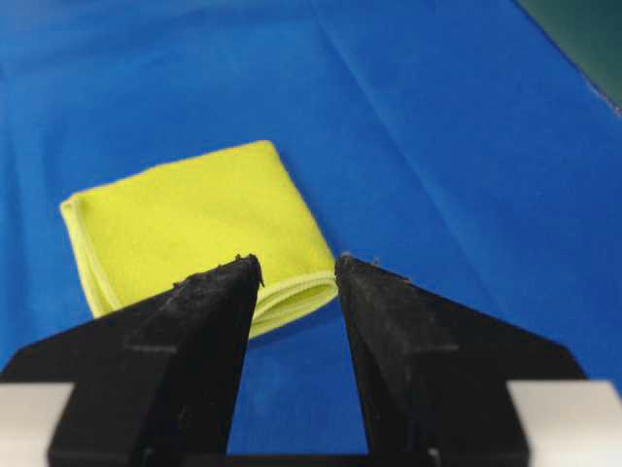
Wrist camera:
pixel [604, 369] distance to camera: 35 cm.
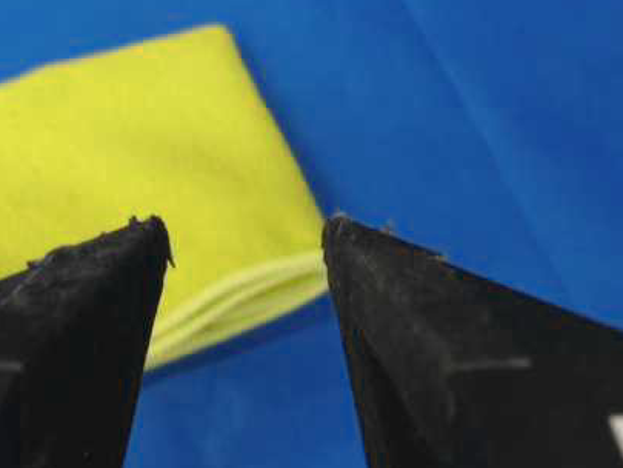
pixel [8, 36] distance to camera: 46 cm.
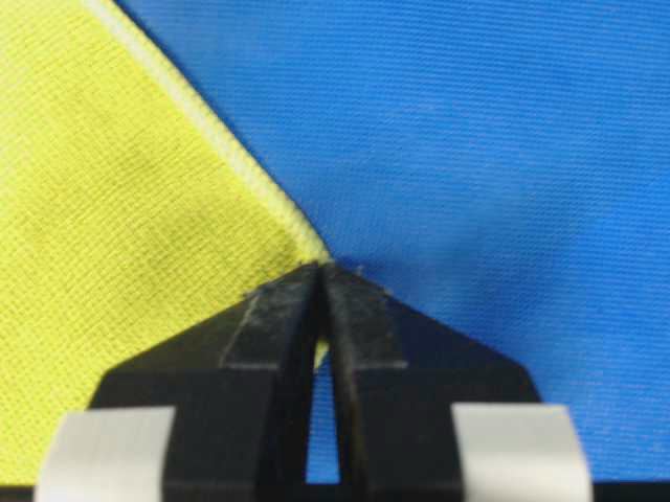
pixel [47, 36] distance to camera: 17 cm.
